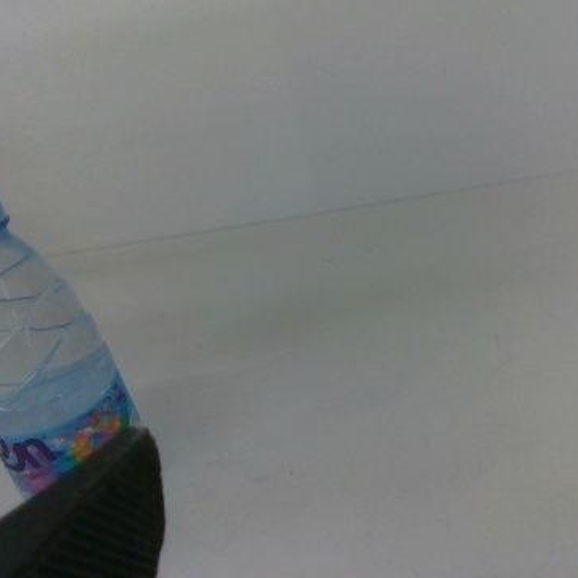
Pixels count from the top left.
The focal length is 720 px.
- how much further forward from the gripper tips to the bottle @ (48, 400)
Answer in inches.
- Looks like 7.5 in.
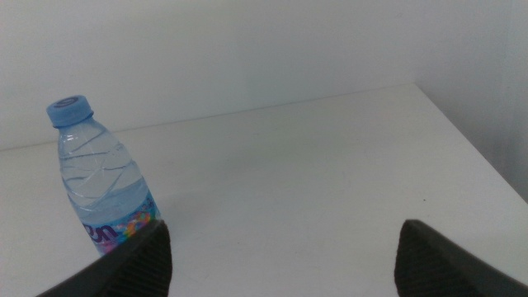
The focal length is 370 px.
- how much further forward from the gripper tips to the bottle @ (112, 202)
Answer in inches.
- Looks like 7.5 in.
